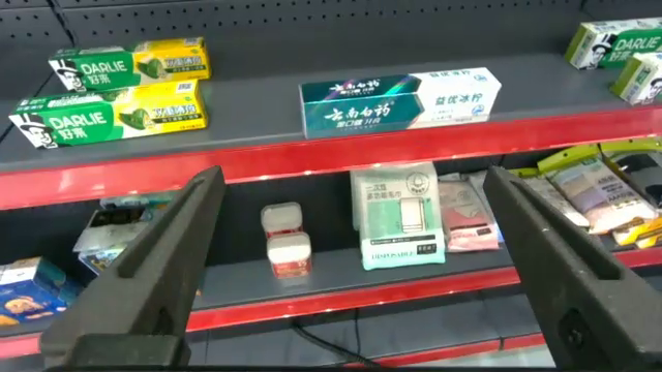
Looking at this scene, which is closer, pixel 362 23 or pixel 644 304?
pixel 644 304

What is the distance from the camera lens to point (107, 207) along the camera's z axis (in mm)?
599

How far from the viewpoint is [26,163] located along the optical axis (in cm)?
36.7

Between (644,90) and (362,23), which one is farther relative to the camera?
(362,23)

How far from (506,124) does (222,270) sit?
1.931 feet

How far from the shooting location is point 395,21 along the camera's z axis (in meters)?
0.576

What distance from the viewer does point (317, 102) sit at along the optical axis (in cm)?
34.5

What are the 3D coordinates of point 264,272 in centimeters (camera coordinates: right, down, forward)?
(-13.7, 16.3, 70.9)

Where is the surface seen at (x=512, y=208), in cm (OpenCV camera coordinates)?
(5.9, 0.5, 11.0)

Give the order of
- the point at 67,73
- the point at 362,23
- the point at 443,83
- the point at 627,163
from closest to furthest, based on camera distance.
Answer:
1. the point at 443,83
2. the point at 67,73
3. the point at 362,23
4. the point at 627,163

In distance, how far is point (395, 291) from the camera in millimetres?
690

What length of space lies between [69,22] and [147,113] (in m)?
0.333

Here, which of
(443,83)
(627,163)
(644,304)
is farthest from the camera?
(627,163)

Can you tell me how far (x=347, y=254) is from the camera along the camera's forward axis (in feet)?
2.400

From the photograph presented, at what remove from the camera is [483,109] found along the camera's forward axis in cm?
37.2

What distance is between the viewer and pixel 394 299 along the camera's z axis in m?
0.697

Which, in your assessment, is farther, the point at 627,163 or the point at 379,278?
the point at 627,163

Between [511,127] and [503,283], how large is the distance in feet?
1.474

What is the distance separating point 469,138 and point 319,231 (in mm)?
450

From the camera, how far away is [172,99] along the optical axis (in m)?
0.364

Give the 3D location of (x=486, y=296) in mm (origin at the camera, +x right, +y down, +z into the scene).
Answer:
(490, 319, 1064)

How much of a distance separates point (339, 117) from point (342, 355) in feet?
2.588

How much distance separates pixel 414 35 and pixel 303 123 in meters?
0.299
